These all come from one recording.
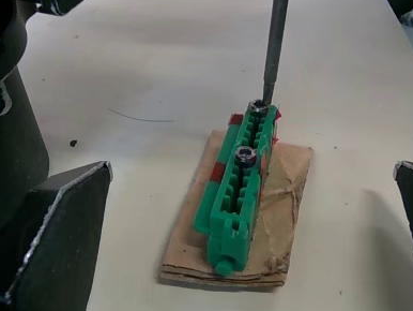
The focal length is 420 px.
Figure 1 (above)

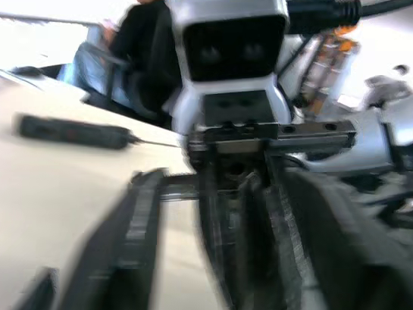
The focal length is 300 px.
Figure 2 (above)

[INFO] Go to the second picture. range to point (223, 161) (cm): 14
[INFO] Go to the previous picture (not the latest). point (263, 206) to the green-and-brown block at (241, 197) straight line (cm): 1
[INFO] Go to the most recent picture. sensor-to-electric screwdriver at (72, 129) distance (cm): 45
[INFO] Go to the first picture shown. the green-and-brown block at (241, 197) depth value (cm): 10
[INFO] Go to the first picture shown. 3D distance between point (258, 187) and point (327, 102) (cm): 6
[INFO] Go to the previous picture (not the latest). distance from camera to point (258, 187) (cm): 10
